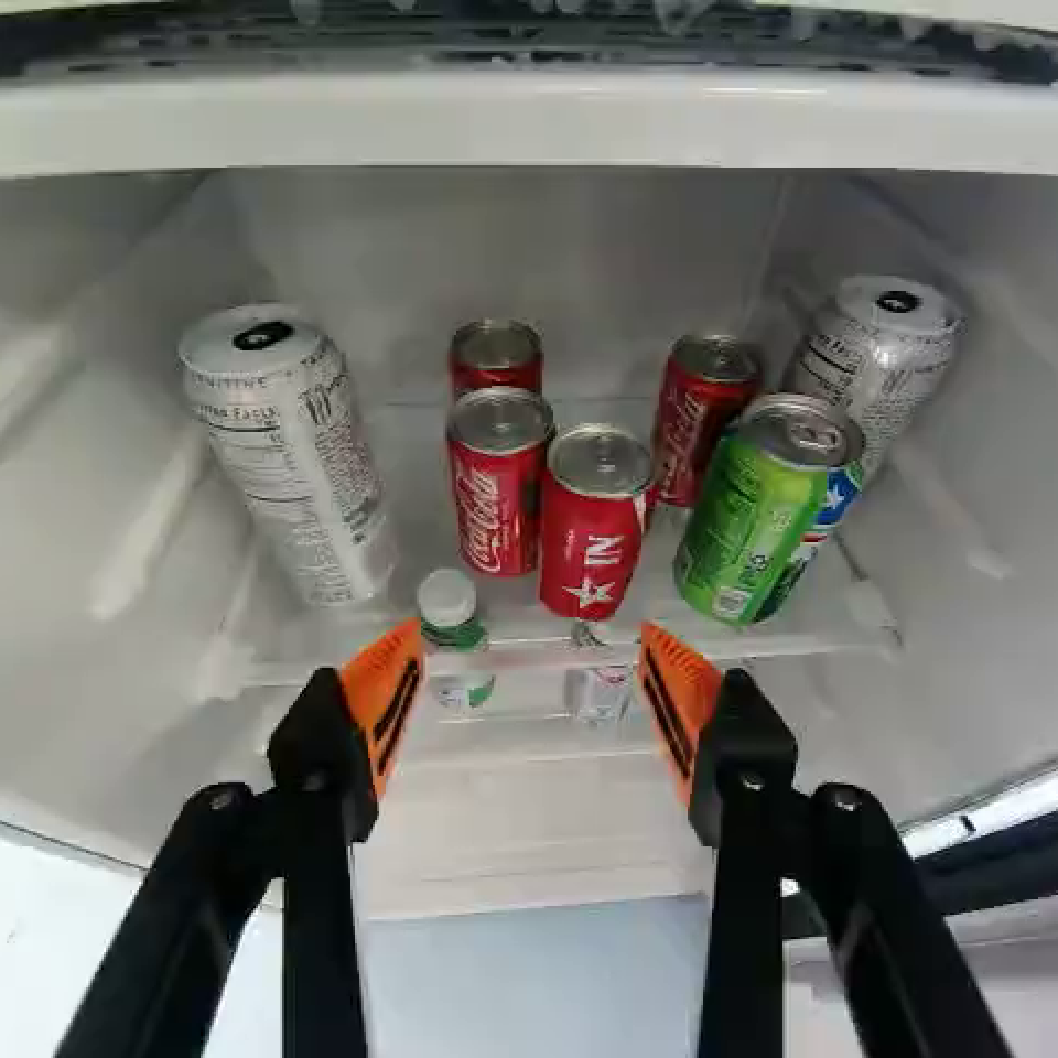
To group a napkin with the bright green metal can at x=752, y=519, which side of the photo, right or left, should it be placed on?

Right

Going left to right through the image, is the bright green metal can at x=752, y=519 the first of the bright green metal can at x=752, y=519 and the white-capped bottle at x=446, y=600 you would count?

No

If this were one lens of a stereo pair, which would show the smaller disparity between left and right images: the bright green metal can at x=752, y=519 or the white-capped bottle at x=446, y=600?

The white-capped bottle

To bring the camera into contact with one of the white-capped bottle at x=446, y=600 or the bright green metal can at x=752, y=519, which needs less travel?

The bright green metal can

